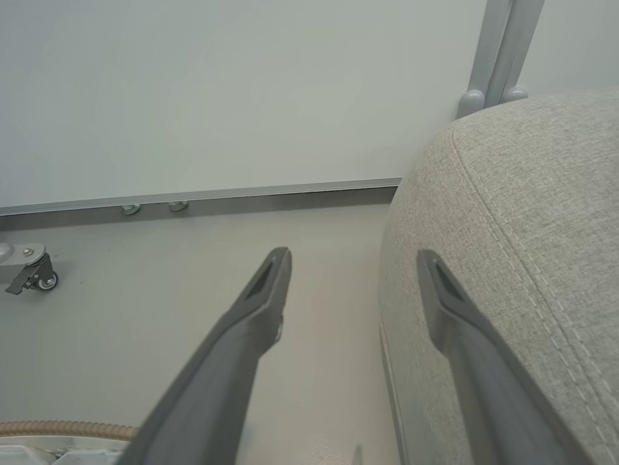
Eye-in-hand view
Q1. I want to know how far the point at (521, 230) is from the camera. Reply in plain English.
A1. Measured from the camera, the point at (521, 230) is 0.145 meters away.

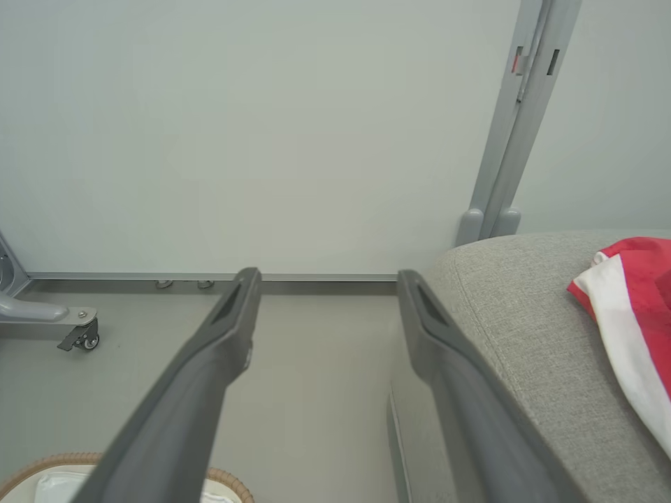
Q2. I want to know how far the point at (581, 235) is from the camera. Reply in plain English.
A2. Measured from the camera, the point at (581, 235) is 0.366 meters away.

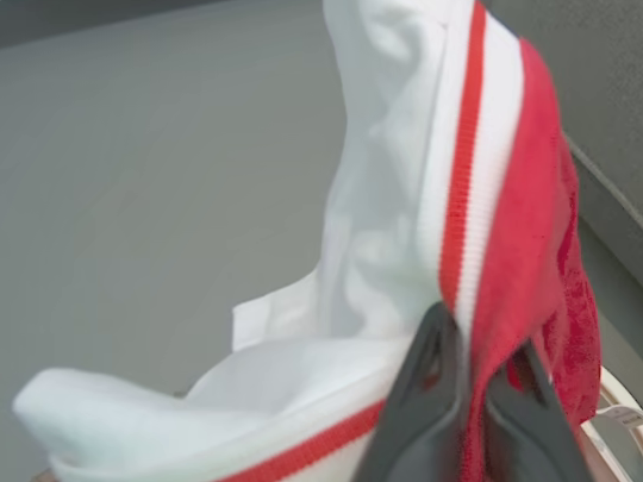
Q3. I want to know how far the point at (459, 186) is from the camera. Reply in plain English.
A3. Measured from the camera, the point at (459, 186) is 0.087 meters away.

